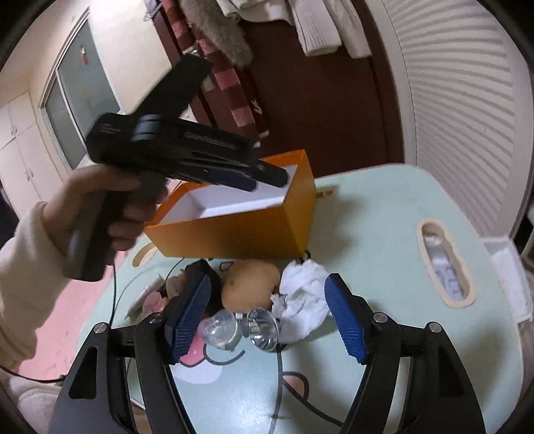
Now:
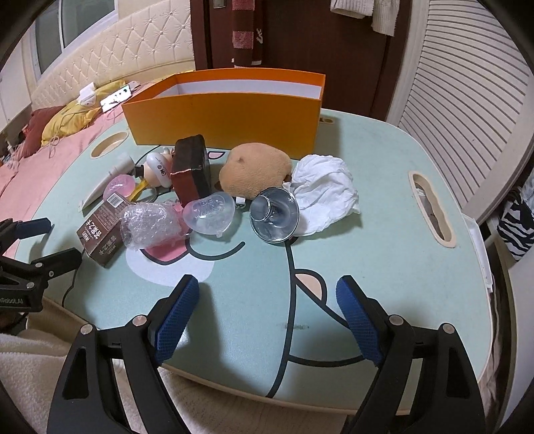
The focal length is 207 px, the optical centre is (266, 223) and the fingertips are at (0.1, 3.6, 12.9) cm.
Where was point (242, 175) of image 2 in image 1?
[234, 296]
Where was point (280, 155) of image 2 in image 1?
[265, 270]
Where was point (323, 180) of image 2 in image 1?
[300, 291]
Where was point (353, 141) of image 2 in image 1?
[354, 210]
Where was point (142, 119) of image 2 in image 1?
[161, 240]
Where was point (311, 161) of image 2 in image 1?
[288, 273]
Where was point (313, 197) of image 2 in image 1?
[297, 305]
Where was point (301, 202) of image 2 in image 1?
[290, 309]
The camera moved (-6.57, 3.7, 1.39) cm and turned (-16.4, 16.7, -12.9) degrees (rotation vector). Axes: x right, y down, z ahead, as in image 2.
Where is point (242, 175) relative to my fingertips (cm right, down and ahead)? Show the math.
Same point in image 1: (234, 296)
Lens distortion: small
With the camera's turn undone = (234, 296) rotated by (16.4, -16.7, 12.9) degrees = (161, 222)
Disparity in x = 161 - 242 = -81 px
Pixels from centre = 161 - 266 = -105 px
Depth = (focal length * move right - pixels from centre * move ahead) / disparity = (207 * (-6.57) - (-105) * 1.39) / (-81) = (-1359.99 - (-145.95)) / (-81) = -1214.04 / (-81) = 15.0 cm
Right of the camera ~ -1.8 cm
Down from the camera ~ -3.6 cm
From the fingertips = (right, down, depth) - fingertips = (-1.8, -3.6, 15.0) - (0.1, 3.6, 12.9) = (-1.9, -7.2, 2.1) cm
Between the fingers? no
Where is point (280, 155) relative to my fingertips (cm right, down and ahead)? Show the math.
Same point in image 1: (265, 270)
Lens distortion: small
With the camera's turn undone = (265, 270) rotated by (16.4, -16.7, 12.9) degrees = (199, 202)
Disparity in x = 199 - 280 = -81 px
Pixels from centre = 199 - 266 = -67 px
Depth = (focal length * move right - pixels from centre * move ahead) / disparity = (207 * (-6.57) - (-67) * 1.39) / (-81) = (-1359.99 - (-93.13)) / (-81) = -1266.86 / (-81) = 15.6 cm
Right of the camera ~ 1.1 cm
Down from the camera ~ -5.4 cm
From the fingertips = (right, down, depth) - fingertips = (1.1, -5.4, 15.6) - (0.1, 3.6, 12.9) = (1.0, -9.0, 2.7) cm
Between the fingers? no
